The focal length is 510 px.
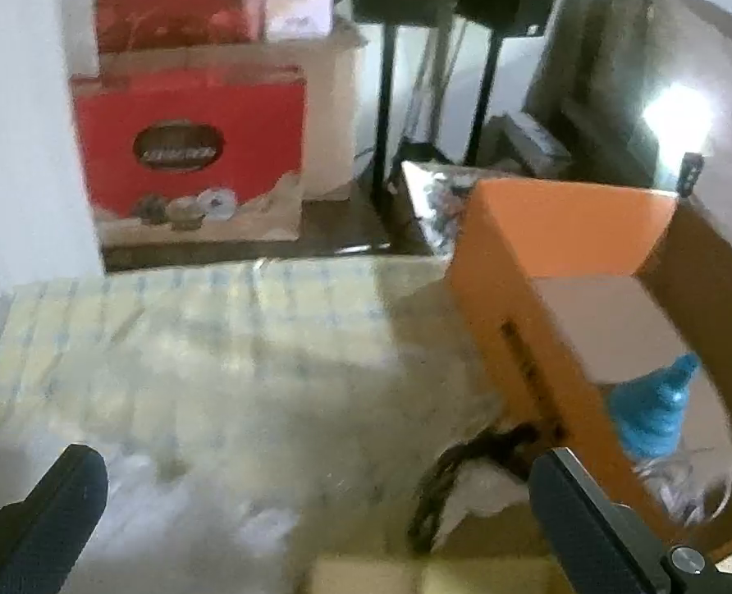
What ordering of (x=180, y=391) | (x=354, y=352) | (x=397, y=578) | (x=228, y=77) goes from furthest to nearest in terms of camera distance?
(x=228, y=77) > (x=354, y=352) > (x=180, y=391) > (x=397, y=578)

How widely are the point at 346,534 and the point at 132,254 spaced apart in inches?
21.78

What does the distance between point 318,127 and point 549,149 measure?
51.3cm

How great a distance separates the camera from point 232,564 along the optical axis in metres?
0.187

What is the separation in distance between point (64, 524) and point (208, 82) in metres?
0.584

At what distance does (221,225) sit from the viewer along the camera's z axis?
26.83 inches

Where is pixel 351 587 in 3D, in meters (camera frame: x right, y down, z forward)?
(-0.003, 0.105, 0.162)

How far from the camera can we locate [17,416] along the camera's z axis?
0.874ft

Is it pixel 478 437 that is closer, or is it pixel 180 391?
pixel 478 437

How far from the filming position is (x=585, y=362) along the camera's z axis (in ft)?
1.208

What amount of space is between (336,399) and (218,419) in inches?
2.96

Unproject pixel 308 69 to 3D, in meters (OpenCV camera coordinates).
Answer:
(-0.074, -0.314, 0.645)

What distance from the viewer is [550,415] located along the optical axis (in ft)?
0.881

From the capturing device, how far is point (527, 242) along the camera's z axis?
408mm

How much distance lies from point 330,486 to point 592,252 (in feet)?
1.043

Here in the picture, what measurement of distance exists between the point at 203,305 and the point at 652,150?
0.722 m

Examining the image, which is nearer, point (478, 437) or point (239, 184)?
point (478, 437)

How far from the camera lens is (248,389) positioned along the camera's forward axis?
313 mm

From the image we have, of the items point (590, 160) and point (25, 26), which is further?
point (590, 160)

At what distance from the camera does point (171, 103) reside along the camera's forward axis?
1.794 ft

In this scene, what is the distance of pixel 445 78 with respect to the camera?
3.516ft

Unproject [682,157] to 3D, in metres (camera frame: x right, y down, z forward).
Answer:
(0.478, -0.209, 0.632)

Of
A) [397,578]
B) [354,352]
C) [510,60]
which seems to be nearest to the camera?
[397,578]
